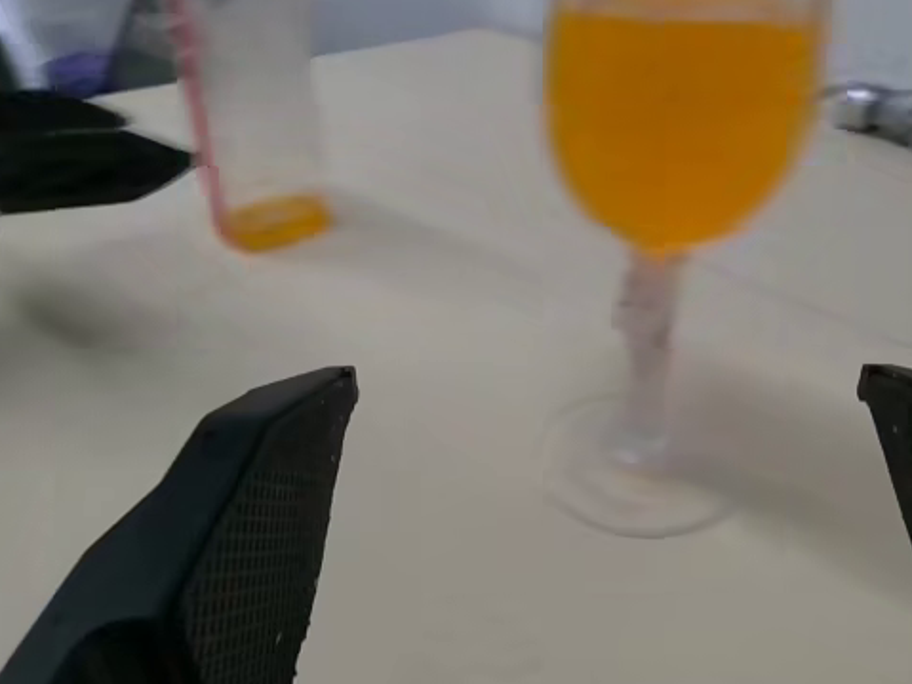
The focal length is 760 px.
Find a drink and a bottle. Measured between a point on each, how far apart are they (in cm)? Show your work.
Drink: pixel (684, 80), depth: about 16.9 cm
Bottle: pixel (240, 31), depth: about 35.1 cm
Difference in the image plane: about 19.1 cm
Depth difference = 35.1 - 16.9 = 18.2 cm
Straight-line distance = sqrt(difference in the image plane^2 + depth difference^2) = sqrt(19.1^2 + 18.2^2) = 26.4 cm
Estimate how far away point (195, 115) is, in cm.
36.6
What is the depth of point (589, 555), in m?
0.23
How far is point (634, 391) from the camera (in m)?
0.25
